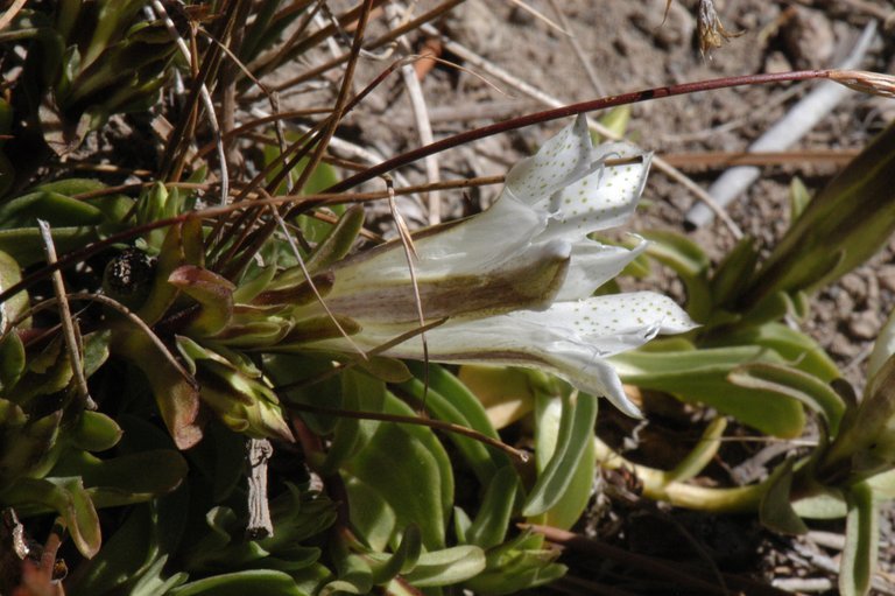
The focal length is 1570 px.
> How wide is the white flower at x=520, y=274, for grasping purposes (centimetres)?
The span of the white flower at x=520, y=274 from edge to edge is 2.2 centimetres.
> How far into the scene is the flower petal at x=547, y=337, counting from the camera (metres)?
The camera is separated from the flower petal at x=547, y=337 by 0.155 metres.
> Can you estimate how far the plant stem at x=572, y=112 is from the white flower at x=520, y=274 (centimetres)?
Taking depth into account, the white flower at x=520, y=274 and the plant stem at x=572, y=112 are 1.8 centimetres apart.
